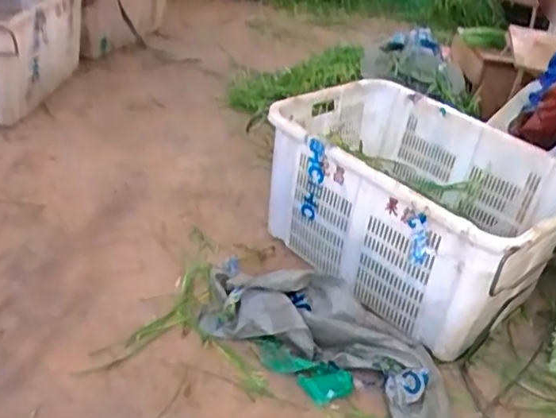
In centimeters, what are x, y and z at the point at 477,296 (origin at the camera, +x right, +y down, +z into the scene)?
(39.8, 17.4, 121.1)

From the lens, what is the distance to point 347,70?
2.082 metres

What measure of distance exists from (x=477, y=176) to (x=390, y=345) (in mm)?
552

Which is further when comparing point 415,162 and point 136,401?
point 415,162

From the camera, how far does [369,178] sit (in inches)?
49.60

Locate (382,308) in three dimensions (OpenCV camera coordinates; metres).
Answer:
(0.240, 0.228, 1.394)

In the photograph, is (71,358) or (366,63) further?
(366,63)

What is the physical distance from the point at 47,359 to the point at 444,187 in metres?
1.052

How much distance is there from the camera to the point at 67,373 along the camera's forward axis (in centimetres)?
118.8

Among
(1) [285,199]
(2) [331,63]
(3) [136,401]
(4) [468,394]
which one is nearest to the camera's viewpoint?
(3) [136,401]

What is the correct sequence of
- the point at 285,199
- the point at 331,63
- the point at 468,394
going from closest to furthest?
the point at 468,394, the point at 285,199, the point at 331,63

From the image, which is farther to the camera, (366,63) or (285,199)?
(366,63)

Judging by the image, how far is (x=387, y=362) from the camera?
4.087ft

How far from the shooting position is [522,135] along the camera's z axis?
1515mm

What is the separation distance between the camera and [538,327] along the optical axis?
1.488 metres

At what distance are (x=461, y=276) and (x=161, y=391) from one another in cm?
62.5

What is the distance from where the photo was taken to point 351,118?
1625mm

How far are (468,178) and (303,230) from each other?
46.9cm

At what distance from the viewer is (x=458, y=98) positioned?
2.099 m

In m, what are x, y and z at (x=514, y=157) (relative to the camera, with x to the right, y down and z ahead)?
(0.586, -0.127, 1.507)

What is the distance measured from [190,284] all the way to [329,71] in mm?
971

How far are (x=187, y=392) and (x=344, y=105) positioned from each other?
0.826 m

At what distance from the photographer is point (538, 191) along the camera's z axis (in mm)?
1482
